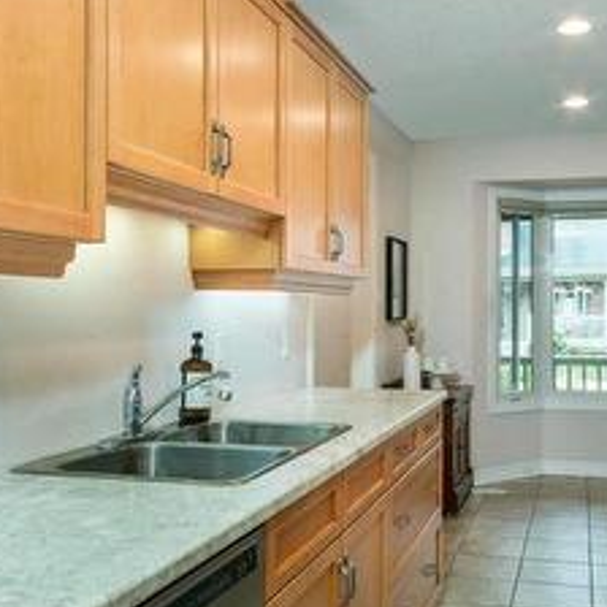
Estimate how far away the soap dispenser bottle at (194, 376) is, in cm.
227.7
